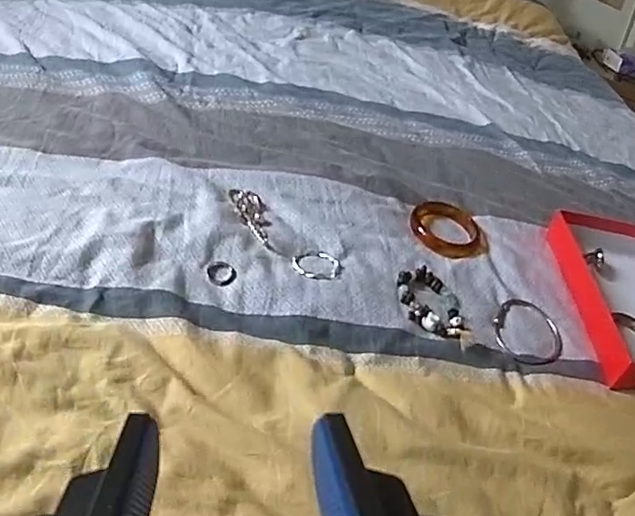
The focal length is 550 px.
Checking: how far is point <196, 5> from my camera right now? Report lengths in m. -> 0.960 metres
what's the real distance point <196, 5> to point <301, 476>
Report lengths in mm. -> 928 millimetres
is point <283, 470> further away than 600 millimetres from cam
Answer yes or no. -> no
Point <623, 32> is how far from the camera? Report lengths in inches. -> 76.1 inches
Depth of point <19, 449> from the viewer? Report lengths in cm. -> 27.4 centimetres
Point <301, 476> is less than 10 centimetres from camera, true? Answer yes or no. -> no
